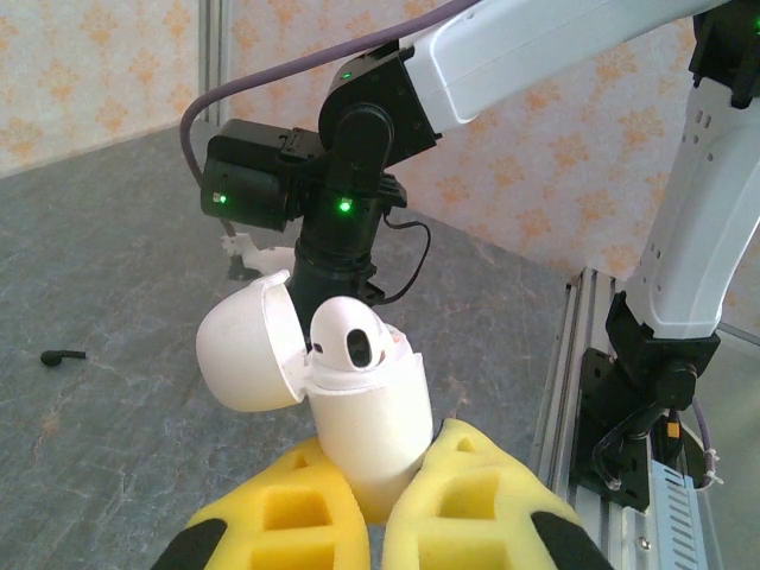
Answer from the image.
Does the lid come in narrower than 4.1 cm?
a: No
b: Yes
b
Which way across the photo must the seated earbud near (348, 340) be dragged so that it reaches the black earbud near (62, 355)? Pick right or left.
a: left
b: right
a
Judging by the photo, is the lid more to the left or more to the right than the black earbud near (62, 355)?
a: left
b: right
b
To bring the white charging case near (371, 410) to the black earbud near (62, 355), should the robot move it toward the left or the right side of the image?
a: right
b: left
b
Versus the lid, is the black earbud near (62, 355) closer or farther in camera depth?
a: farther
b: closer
a
